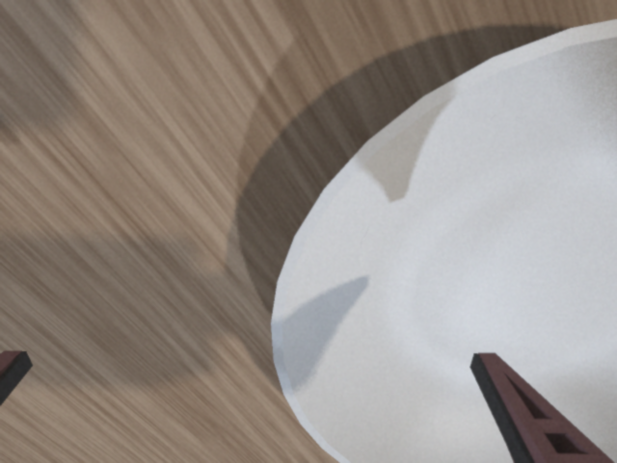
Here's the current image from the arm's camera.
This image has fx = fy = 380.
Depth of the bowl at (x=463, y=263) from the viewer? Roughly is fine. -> I'd estimate 125 millimetres.
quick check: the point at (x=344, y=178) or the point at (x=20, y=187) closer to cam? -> Pretty sure it's the point at (x=344, y=178).
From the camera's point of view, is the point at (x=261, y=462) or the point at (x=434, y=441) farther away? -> That would be the point at (x=261, y=462).
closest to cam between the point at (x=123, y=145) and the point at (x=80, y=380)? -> The point at (x=123, y=145), it seems.
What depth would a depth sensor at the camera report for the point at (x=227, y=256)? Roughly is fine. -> The camera is 132 millimetres from the point at (x=227, y=256).
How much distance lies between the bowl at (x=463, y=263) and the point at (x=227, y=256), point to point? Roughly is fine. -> Roughly 79 millimetres in a straight line.
